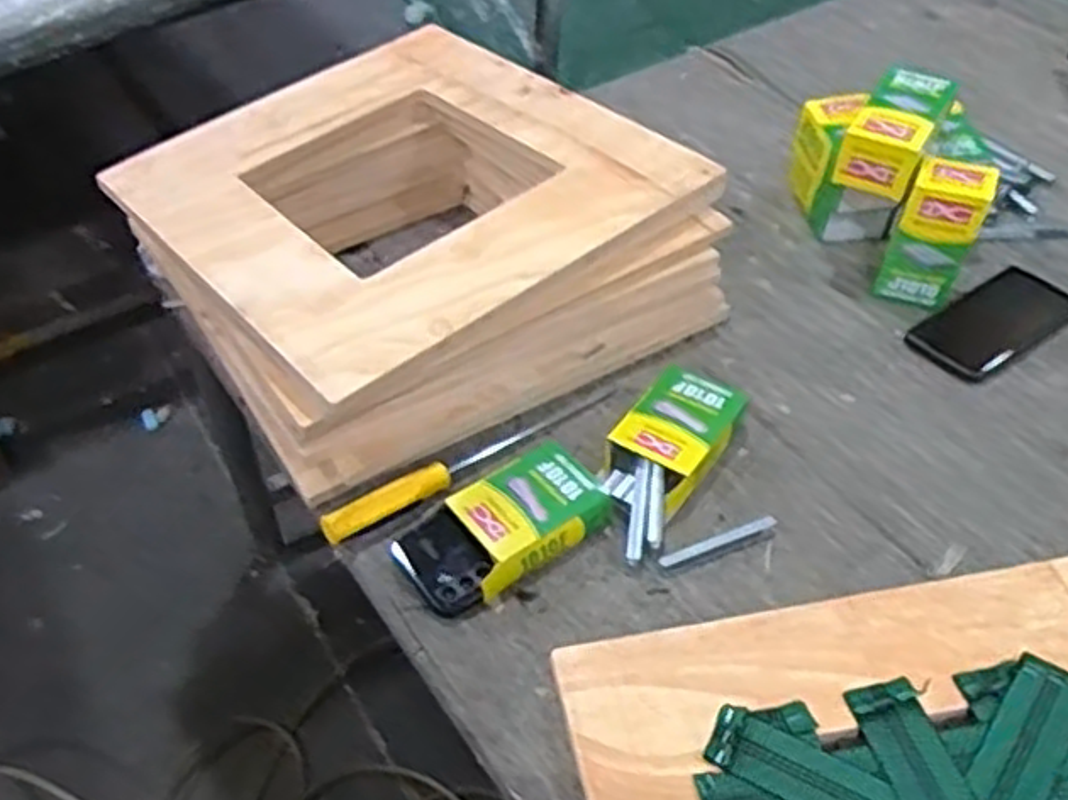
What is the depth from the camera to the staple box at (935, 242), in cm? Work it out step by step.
Opposite edges: (969, 162), (900, 303)
True size parallel to the image plane ~ 14.4 cm
Apparent size = sqrt((969 - 900)**2 + (303 - 162)**2) = 157 px
Focal length ~ 980 px
Distance = focal length * true size / apparent size = 980 * 14.4 / 157 = 89.9 cm
